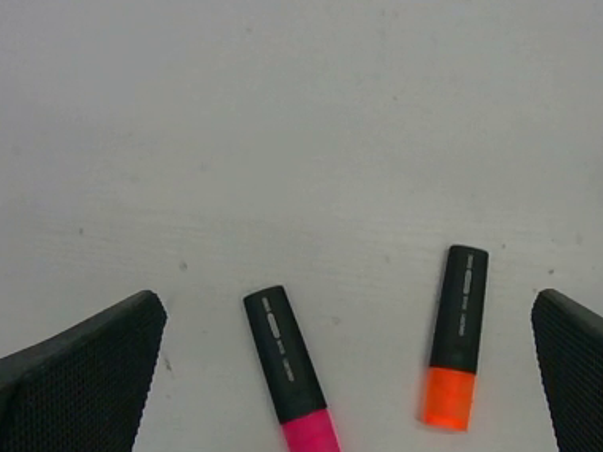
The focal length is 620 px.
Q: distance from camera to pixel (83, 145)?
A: 38.0 cm, roughly.
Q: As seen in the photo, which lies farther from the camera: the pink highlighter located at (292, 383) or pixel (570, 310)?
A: That's the pink highlighter located at (292, 383).
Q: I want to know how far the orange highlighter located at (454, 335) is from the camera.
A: About 34.1 cm from the camera.
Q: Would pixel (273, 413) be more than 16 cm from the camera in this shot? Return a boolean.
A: true
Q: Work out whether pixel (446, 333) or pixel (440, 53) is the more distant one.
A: Pixel (440, 53) lies farther out.
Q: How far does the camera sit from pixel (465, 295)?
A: Approximately 34.7 cm.
